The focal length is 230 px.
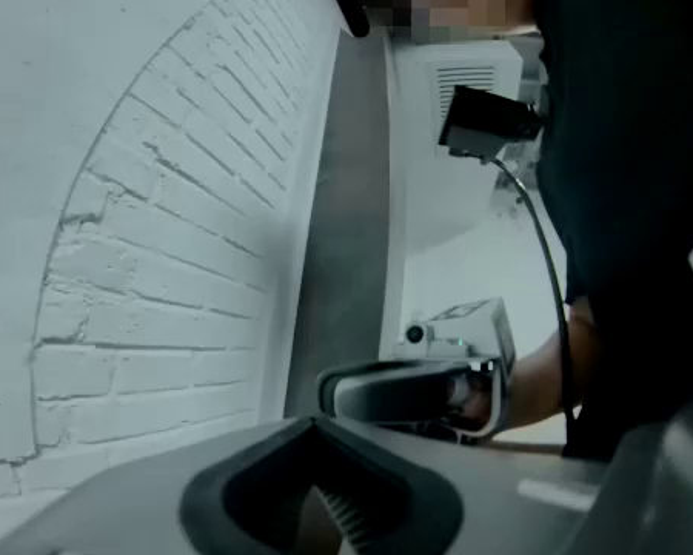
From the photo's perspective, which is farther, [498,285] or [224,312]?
[498,285]

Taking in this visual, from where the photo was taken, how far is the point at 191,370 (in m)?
0.283

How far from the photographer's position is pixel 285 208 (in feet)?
1.750

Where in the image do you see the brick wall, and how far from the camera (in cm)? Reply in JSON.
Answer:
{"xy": [168, 252], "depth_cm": 26.1}

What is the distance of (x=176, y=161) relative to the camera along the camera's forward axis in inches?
10.49

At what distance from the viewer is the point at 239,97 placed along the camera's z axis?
1.249ft

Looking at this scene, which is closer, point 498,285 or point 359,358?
point 359,358

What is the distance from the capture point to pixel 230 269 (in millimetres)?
372

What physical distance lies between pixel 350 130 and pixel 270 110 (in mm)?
259

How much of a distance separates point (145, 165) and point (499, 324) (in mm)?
428

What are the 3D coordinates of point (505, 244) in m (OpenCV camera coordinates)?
(2.231, -0.495, 3.089)

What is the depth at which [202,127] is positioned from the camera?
305 mm

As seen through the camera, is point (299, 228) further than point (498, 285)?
No

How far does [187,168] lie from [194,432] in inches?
16.65

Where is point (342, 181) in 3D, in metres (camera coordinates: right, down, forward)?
(-0.005, -0.253, 0.602)

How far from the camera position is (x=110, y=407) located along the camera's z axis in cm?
15.9

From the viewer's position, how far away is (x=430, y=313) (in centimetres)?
305.6

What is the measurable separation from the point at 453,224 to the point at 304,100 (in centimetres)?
311.3
